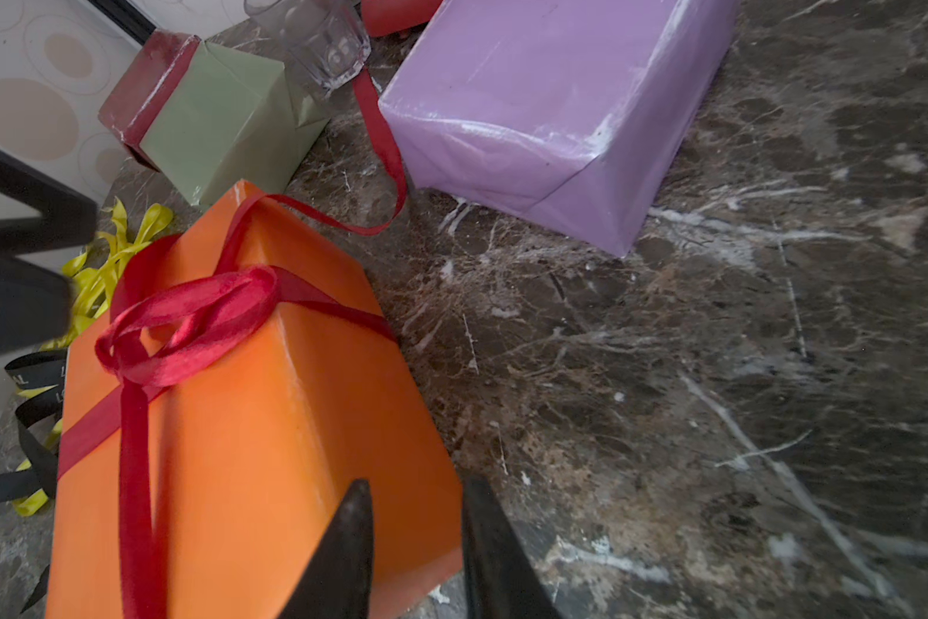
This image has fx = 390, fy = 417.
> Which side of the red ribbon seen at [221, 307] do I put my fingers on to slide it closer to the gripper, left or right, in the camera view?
left
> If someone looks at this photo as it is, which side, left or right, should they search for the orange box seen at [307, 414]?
left
